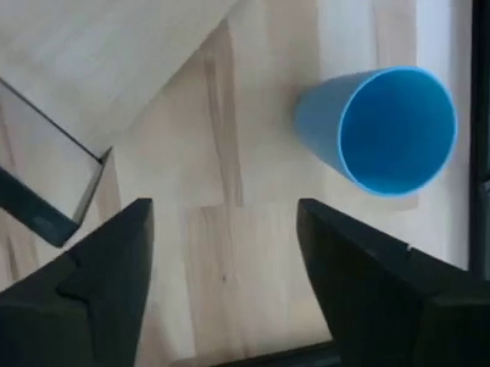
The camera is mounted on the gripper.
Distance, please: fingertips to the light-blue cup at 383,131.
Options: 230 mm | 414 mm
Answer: 230 mm
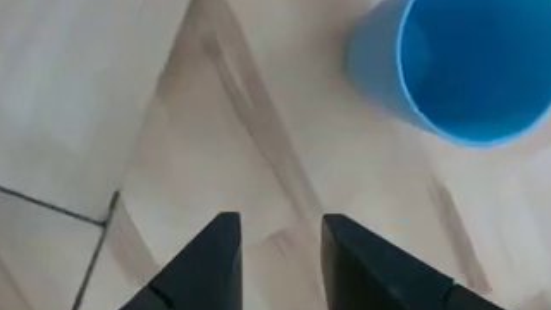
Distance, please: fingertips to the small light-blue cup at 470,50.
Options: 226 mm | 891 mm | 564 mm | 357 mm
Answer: 226 mm
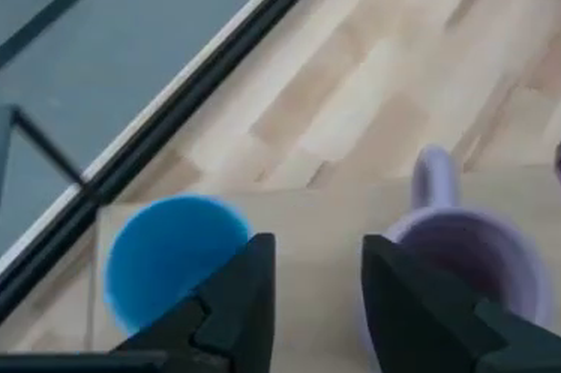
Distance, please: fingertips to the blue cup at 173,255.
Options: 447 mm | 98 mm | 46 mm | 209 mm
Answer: 209 mm
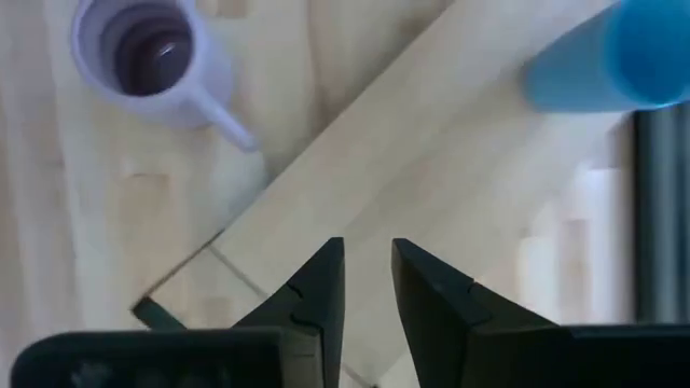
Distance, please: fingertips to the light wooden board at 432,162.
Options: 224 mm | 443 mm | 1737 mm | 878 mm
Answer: 224 mm
